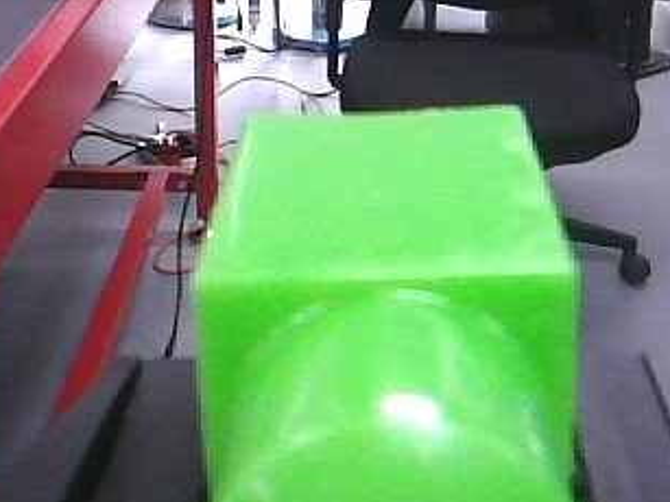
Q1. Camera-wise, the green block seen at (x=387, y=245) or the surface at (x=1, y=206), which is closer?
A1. the green block seen at (x=387, y=245)

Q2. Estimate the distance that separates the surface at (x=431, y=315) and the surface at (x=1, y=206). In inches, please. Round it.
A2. approximately 31 in

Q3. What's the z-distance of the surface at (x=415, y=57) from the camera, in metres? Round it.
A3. approximately 1.88 m

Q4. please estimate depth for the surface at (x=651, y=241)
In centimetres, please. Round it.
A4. approximately 222 cm

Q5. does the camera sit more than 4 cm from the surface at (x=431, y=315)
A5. yes

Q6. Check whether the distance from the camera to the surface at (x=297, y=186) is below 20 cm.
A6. yes

